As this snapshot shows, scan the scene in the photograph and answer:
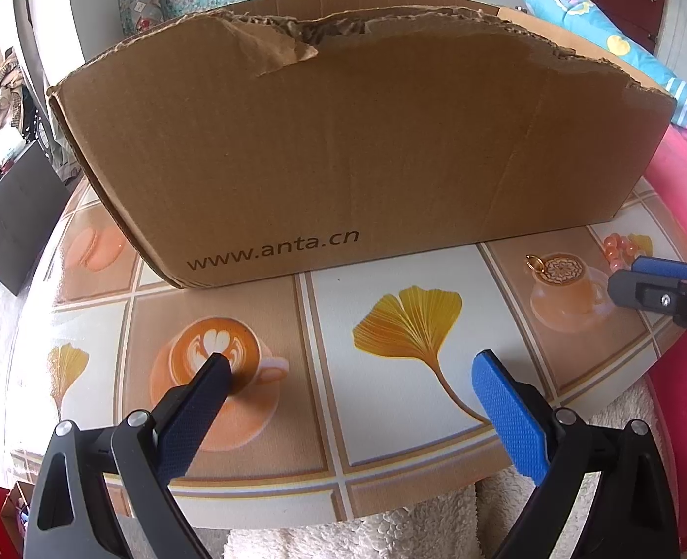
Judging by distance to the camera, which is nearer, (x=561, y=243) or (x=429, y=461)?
(x=429, y=461)

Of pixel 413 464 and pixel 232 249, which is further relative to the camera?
pixel 232 249

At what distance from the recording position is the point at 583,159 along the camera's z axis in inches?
4.12

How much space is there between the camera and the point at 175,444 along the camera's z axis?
0.066 meters

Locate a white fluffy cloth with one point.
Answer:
(350, 550)

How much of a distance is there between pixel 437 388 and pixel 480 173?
0.288 feet

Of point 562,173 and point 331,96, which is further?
point 562,173

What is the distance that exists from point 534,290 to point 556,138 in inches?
2.99

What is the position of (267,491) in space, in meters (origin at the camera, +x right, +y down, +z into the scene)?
(-0.029, 0.079, 0.090)

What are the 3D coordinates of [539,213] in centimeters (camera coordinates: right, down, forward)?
(10.6, -3.5, 13.6)

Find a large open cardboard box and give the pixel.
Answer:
(350,156)

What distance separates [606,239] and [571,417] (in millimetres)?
161

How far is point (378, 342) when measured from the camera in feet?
0.403

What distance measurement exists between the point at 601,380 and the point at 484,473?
0.077 meters

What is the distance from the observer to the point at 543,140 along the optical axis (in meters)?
0.094

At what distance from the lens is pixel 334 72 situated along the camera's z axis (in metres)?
0.066

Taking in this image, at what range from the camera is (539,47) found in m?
0.059

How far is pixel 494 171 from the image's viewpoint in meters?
0.107

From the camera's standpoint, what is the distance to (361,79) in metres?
0.069
